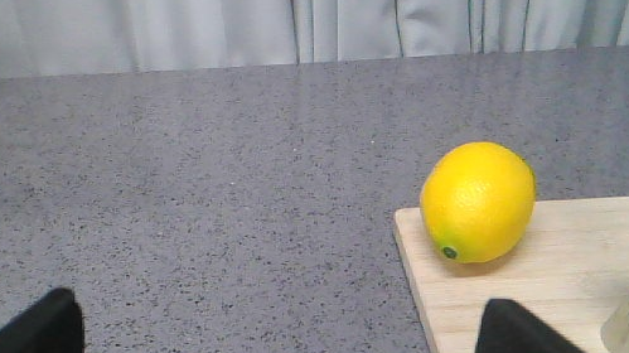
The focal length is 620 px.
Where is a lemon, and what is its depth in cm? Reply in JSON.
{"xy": [478, 194], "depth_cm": 36.8}
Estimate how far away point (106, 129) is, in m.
0.614
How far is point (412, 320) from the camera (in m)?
0.383
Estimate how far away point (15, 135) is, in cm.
61.1
